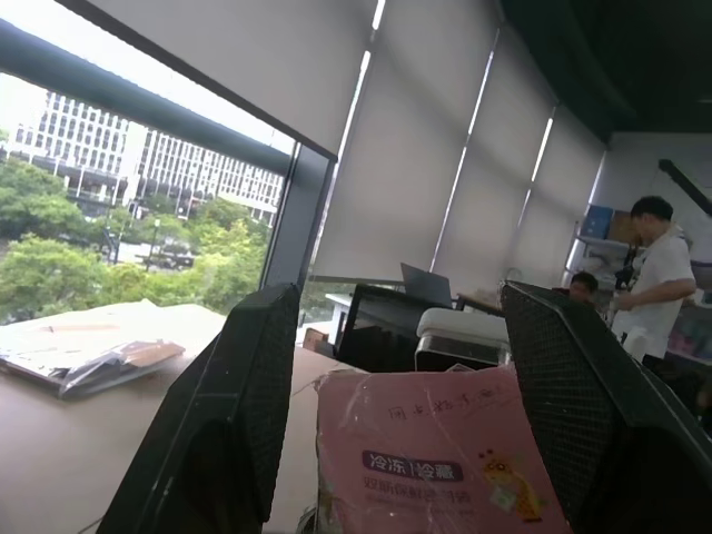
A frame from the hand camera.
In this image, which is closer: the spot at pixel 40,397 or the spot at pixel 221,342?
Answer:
Between the spot at pixel 221,342 and the spot at pixel 40,397, the nearer to the camera turns out to be the spot at pixel 221,342.
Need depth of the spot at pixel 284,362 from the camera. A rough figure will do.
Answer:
The spot at pixel 284,362 has a depth from the camera of 0.09 m.
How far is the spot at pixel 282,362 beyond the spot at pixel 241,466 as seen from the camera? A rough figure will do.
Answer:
Along the viewing axis, the spot at pixel 282,362 lies beyond the spot at pixel 241,466 by 0.02 m.
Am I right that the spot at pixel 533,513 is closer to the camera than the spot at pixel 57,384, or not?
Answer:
Yes.
